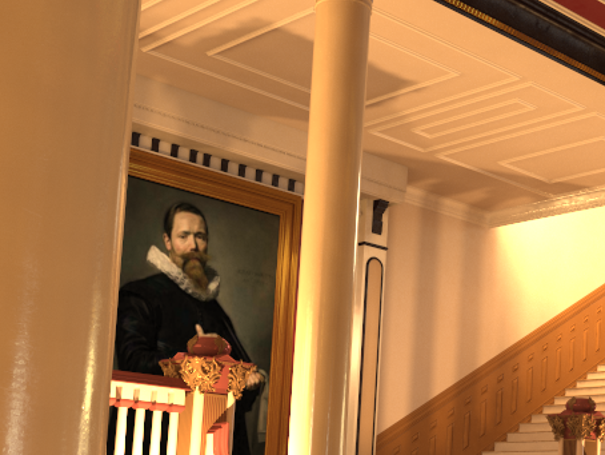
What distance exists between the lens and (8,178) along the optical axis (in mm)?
1544

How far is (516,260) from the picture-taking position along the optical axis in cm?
1626

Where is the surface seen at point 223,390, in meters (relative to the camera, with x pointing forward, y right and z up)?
(8.12, -0.53, -1.13)

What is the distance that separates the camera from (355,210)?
24.2 ft

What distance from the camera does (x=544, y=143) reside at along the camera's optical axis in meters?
13.0

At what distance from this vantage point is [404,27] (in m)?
10.4

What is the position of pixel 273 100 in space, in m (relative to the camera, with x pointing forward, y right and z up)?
(12.41, -0.28, 1.27)

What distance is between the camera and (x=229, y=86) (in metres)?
12.1

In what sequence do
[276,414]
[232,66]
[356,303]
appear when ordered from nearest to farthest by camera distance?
[232,66]
[276,414]
[356,303]

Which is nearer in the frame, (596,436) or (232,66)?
(596,436)

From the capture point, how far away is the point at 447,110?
39.9ft

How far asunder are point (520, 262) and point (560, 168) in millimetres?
2749

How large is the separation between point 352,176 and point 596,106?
5184mm

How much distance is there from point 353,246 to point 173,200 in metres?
5.42

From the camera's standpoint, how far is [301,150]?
13.2 m

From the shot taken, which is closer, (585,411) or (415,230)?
(585,411)

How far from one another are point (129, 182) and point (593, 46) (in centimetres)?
488

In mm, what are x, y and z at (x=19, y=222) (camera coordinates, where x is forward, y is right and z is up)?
(1539, -349, 1)

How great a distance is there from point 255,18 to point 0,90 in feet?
29.7

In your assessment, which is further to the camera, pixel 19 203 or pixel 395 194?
pixel 395 194

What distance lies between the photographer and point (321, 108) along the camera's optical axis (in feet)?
24.6

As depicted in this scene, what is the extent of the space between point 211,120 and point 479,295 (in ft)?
16.4

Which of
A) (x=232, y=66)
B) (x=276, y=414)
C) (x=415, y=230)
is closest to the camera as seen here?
(x=232, y=66)
